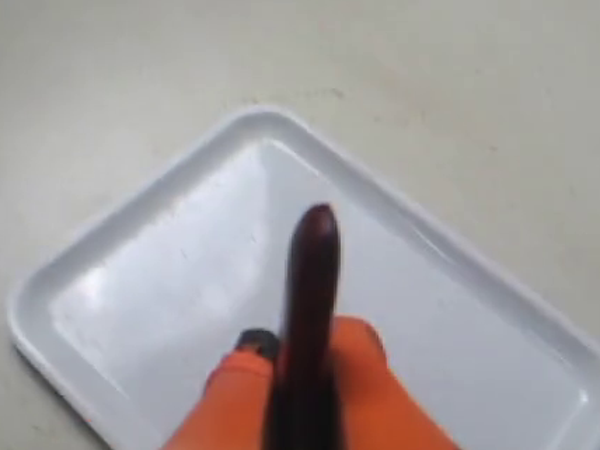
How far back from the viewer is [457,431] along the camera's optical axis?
33.2 cm

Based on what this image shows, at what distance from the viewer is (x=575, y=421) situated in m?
0.339

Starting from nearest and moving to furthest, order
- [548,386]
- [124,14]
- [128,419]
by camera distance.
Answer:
[128,419] → [548,386] → [124,14]

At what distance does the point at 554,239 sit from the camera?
1.282ft

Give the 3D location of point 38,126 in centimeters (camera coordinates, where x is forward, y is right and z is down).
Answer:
(40.0, -15.2, -5.7)

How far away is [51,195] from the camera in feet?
1.235

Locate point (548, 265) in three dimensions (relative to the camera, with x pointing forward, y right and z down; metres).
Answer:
(0.382, 0.136, 0.022)

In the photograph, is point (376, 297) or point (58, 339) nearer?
point (58, 339)

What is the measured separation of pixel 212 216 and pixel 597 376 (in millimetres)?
212

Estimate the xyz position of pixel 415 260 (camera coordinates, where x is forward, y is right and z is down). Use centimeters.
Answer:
(37.6, 6.3, 1.9)

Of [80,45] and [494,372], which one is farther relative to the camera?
[80,45]

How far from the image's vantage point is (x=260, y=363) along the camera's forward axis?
103 millimetres

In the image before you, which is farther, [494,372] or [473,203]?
[473,203]

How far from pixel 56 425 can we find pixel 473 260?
8.65 inches

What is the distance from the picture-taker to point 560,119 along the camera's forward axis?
437 mm

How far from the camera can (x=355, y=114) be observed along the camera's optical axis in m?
0.426

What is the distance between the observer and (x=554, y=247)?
388 mm

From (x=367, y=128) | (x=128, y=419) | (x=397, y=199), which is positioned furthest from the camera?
(x=367, y=128)

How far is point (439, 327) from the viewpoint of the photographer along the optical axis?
357 millimetres

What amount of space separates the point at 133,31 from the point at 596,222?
0.308 meters

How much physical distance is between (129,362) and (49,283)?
57 mm

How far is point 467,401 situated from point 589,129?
200 mm

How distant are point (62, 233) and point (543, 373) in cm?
25.6
